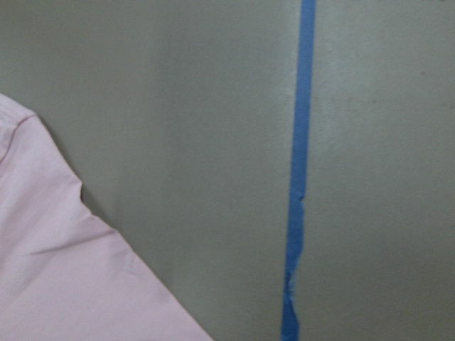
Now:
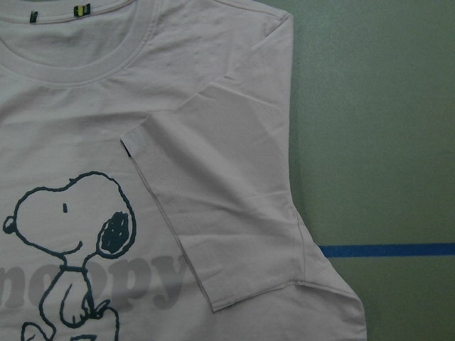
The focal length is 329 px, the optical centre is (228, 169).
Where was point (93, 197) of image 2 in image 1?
out of view
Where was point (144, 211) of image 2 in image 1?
out of view
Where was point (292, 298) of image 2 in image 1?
out of view
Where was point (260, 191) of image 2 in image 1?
out of view
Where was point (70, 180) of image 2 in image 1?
out of view
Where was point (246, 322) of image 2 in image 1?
out of view
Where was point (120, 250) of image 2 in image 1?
out of view
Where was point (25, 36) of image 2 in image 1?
out of view
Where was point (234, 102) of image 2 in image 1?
out of view
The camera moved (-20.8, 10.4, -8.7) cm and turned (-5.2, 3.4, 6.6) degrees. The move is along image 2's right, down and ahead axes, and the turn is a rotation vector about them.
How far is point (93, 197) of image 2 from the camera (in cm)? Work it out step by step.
Same point in image 1: out of view, so can't triangulate
Depth by eye ≈ 29.8 cm
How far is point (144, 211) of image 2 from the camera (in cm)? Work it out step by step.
Same point in image 1: out of view, so can't triangulate
Depth by eye ≈ 29.3 cm
